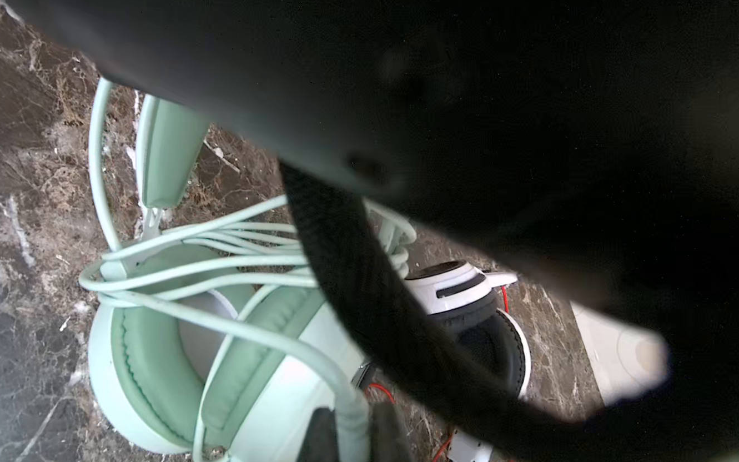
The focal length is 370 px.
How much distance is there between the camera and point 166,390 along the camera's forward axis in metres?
0.186

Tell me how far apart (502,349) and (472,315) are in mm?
57

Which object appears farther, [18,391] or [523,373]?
[523,373]

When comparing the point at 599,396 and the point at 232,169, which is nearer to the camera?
the point at 232,169

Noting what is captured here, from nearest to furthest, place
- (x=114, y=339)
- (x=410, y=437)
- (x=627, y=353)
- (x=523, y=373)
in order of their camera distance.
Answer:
(x=114, y=339), (x=523, y=373), (x=410, y=437), (x=627, y=353)

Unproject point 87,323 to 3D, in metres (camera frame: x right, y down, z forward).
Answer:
(-0.201, 0.061, 0.261)

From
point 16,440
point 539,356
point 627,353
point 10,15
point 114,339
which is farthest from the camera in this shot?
point 627,353

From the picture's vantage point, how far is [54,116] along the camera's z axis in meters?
0.267

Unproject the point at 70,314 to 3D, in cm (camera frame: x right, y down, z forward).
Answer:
(-21.0, 5.4, 25.7)

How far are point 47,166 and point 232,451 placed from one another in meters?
0.235

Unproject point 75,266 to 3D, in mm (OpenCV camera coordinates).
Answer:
(-211, 24, 262)

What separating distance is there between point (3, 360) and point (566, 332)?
0.655 meters

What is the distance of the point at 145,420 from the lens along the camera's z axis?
0.613 ft

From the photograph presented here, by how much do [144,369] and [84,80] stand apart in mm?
231

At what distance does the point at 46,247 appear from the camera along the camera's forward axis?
0.833 ft

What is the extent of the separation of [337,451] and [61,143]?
1.015ft

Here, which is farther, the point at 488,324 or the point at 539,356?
the point at 539,356

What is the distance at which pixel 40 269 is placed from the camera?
250 millimetres

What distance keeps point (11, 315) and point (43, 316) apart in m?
0.016

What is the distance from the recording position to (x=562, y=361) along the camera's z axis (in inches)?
22.92

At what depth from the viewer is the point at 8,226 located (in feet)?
0.800

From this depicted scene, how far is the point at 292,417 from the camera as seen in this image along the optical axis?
16.9 centimetres

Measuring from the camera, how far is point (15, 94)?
0.838 ft
